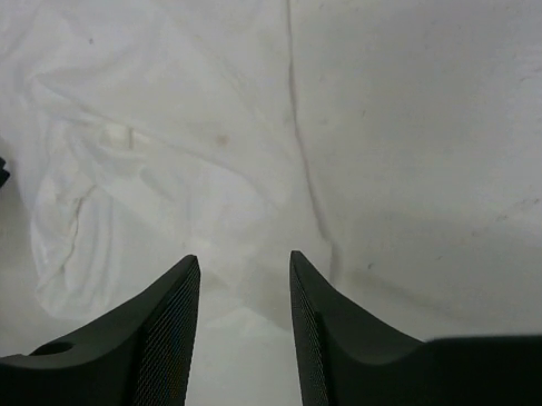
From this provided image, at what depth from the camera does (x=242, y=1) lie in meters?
0.23

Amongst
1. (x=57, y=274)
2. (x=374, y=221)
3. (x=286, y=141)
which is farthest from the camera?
(x=57, y=274)

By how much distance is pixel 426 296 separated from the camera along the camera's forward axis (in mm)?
183

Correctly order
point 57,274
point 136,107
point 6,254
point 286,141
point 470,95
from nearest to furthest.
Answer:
1. point 470,95
2. point 286,141
3. point 136,107
4. point 57,274
5. point 6,254

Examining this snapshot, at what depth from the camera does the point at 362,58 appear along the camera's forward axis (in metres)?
0.20

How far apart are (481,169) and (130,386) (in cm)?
15.0

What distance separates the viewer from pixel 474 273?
0.17 meters

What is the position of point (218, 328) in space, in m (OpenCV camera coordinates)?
(-0.030, 0.072, 0.251)

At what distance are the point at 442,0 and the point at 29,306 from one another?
1.282 feet

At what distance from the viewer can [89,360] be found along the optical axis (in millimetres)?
62

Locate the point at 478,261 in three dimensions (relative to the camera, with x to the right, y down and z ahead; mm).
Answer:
(81, 23, 172)

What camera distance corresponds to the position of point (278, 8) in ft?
0.72

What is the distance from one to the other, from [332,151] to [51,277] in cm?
27.3

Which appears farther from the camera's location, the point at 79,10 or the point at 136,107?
the point at 79,10

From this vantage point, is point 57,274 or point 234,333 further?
point 57,274

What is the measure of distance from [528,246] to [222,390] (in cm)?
17.8

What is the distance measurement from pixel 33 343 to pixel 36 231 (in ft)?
0.33

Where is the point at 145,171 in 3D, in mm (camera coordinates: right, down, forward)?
(-82, -20, 283)

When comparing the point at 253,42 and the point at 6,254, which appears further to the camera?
the point at 6,254

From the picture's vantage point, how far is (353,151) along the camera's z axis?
200mm

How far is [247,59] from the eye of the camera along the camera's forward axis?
0.761 feet

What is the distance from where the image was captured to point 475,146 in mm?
171

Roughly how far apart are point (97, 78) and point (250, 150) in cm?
15.1
